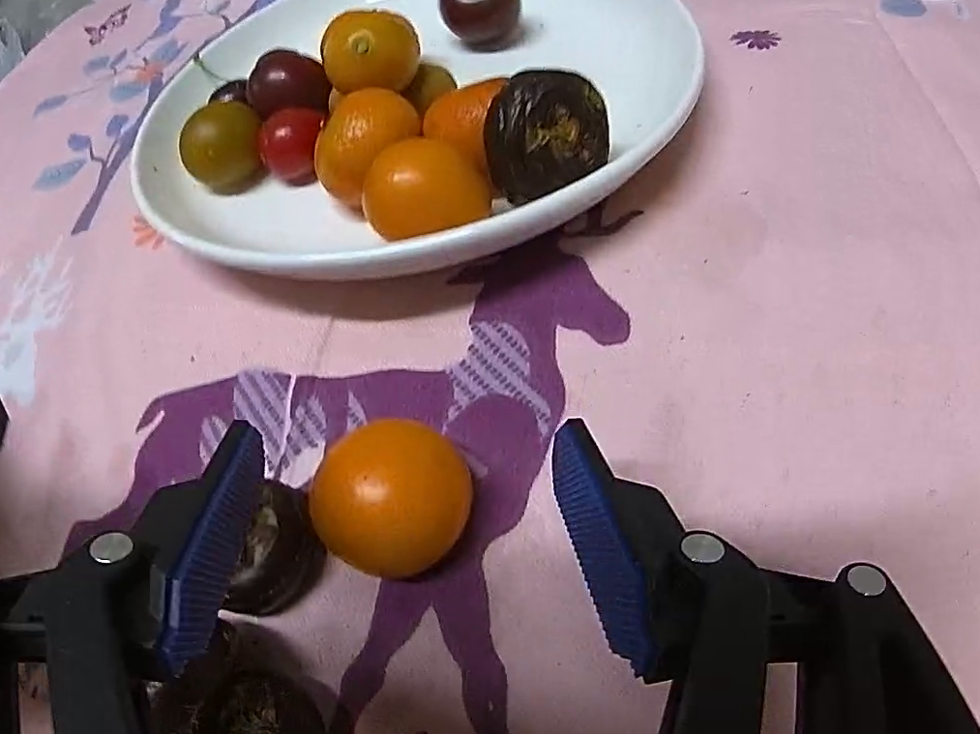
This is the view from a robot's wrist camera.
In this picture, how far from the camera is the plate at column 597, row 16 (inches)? approximately 10.5 in
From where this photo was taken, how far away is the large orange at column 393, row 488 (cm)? approximately 12.4 cm
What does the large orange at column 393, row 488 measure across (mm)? approximately 36 mm
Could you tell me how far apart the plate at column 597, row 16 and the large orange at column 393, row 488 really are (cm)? approximately 24.6 cm
